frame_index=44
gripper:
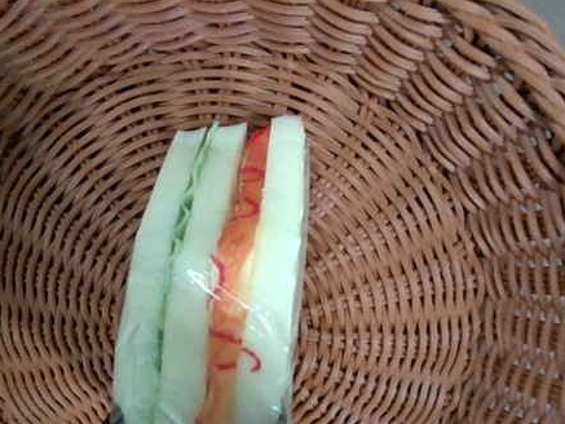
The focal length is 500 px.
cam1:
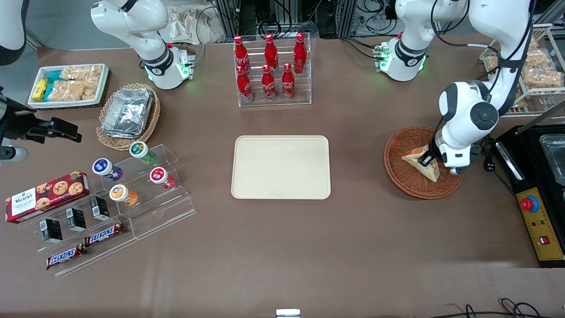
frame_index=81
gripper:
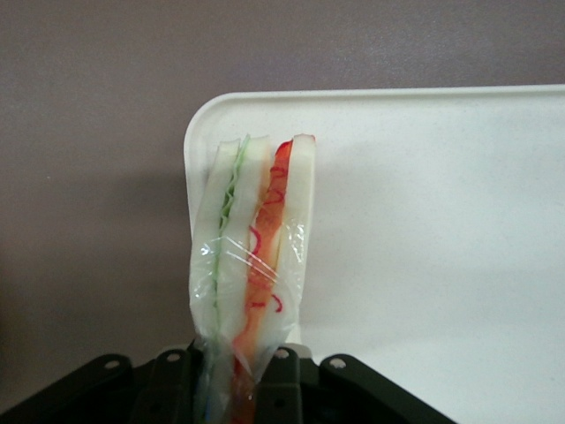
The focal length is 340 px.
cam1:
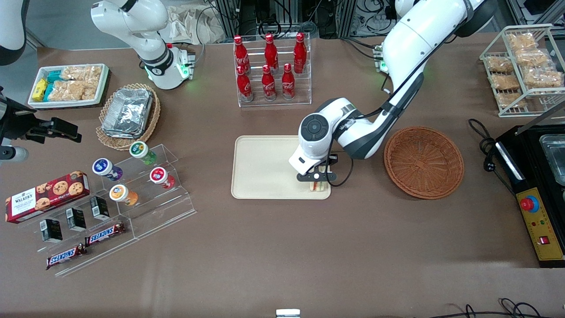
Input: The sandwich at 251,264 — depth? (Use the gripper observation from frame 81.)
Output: About 12.2 cm.
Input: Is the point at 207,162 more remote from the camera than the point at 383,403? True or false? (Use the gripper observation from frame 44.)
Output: False
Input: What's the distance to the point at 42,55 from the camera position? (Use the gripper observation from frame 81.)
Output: Approximately 21.6 cm.
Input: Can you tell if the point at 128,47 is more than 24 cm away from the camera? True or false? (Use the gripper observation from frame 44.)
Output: False
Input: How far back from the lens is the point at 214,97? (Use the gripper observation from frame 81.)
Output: It's 21.2 cm away.
